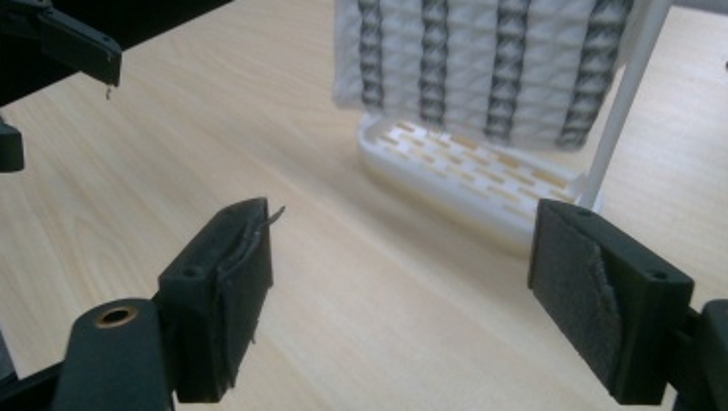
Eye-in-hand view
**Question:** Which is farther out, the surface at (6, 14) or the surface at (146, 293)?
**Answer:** The surface at (146, 293)

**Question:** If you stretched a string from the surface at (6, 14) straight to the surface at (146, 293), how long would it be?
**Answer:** Approximately 0.160 meters

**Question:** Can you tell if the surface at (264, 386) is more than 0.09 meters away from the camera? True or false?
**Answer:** True

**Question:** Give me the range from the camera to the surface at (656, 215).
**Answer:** Approximately 0.250 meters

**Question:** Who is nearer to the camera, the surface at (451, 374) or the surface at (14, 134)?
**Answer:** The surface at (14, 134)

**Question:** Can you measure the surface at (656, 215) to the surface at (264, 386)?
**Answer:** Approximately 0.239 meters

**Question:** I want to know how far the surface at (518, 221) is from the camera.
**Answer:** Approximately 0.232 meters

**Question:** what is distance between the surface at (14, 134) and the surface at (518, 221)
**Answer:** Approximately 0.230 meters

